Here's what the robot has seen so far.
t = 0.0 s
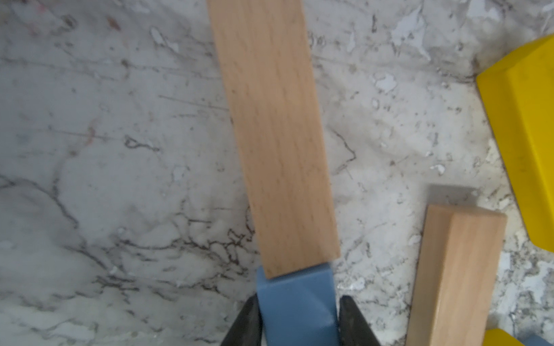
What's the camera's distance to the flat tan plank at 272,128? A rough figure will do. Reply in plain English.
Close to 76 mm.
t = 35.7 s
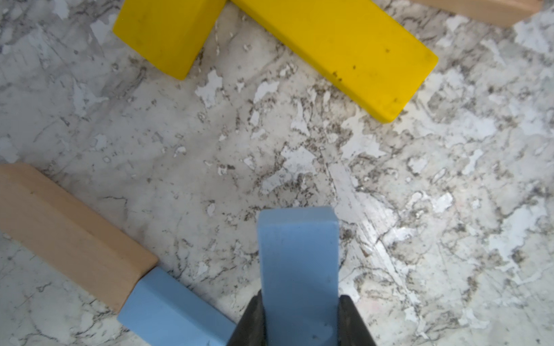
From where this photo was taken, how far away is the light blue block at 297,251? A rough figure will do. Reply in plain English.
75 mm, roughly.
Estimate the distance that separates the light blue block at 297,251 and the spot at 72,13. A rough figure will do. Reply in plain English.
Around 156 mm.
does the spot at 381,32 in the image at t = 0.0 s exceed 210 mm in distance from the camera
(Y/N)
N.
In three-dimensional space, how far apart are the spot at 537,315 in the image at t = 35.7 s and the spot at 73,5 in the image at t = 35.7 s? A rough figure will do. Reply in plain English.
approx 283 mm
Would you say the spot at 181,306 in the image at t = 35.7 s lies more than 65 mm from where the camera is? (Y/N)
Y.
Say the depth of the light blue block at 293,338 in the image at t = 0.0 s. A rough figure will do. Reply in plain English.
Depth: 82 mm.
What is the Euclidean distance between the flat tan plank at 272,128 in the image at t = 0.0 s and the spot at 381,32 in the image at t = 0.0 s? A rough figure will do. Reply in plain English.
Around 61 mm.
